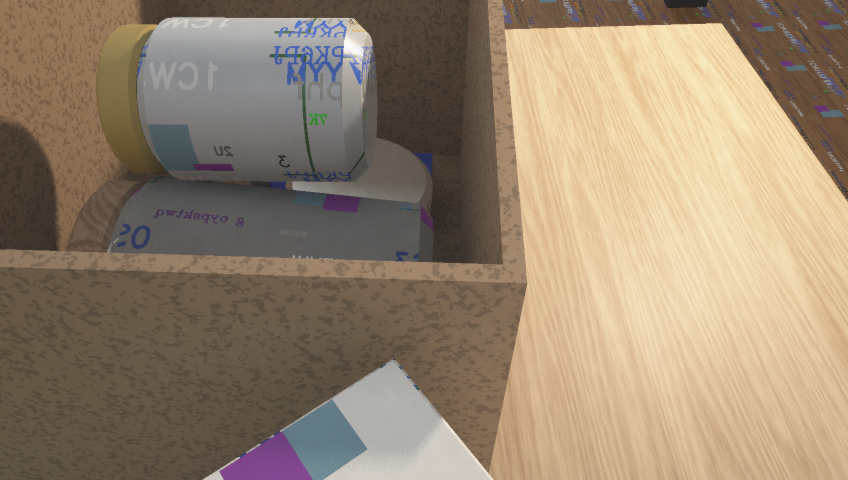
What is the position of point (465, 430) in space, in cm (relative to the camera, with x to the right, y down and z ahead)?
(1.3, 6.1, 20.2)

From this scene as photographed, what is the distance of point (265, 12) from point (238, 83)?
0.217 m

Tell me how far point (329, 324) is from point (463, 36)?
312 millimetres

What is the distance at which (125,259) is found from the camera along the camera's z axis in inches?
5.85

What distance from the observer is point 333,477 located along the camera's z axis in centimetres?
13.0

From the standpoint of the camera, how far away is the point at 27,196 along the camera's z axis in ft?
0.878

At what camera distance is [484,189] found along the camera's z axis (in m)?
0.217

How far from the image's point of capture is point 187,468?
235 mm

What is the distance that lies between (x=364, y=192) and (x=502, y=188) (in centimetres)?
20.1

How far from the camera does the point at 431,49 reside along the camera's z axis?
0.432 m

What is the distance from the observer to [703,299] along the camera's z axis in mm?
413

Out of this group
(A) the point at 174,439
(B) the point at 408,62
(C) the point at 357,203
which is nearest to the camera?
(A) the point at 174,439

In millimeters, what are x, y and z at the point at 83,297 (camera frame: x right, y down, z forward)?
(-83, 14, 155)

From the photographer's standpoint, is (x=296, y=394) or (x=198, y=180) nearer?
(x=296, y=394)

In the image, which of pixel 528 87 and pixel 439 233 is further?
pixel 528 87

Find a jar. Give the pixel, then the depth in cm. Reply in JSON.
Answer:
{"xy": [241, 99], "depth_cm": 22.5}

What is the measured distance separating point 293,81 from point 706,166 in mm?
384

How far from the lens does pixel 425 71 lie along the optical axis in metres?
0.445
